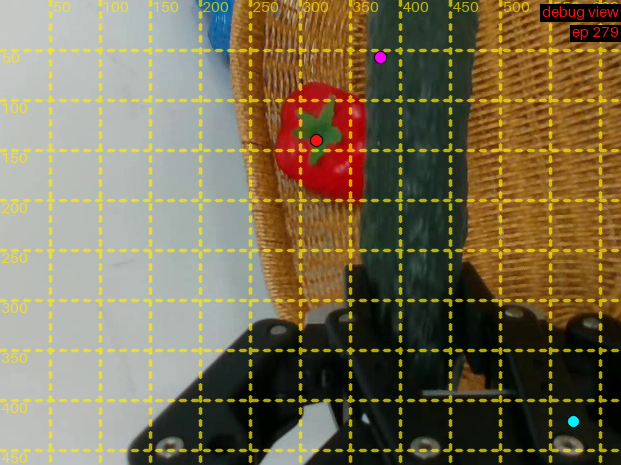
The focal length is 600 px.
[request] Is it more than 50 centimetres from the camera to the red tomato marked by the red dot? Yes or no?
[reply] no
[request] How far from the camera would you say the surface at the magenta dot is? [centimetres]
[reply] 16
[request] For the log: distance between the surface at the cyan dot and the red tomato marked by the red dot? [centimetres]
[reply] 28
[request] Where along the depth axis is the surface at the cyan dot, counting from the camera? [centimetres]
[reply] 10
